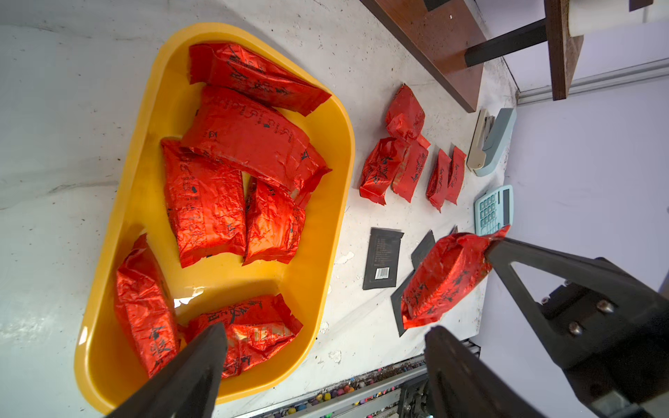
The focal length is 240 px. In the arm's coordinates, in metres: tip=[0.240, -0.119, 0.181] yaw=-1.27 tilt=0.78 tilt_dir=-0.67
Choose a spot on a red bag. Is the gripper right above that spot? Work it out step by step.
Red bag: pixel (224, 64)
Going straight down, the gripper lands at: (220, 255)
Gap right in the picture: about -0.007 m
Gap up in the picture: about 0.138 m
Picture right, in the arm's axes = (cos(yaw), sin(yaw)) = (cos(-1.27), sin(-1.27)) = (0.296, -0.955)
Picture up, in the arm's axes = (-sin(yaw), cos(yaw)) = (0.955, 0.296)
Move = gap right * picture right + gap up * picture up = -0.007 * (0.296, -0.955) + 0.138 * (0.955, 0.296) = (0.130, 0.048) m
New position = tip + move = (0.240, -0.119) + (0.130, 0.048) = (0.370, -0.071) m
Distance to move = sqrt(0.130^2 + 0.048^2) = 0.139 m
Lined up (within 0.02 m)? 0.139 >= 0.02, so no
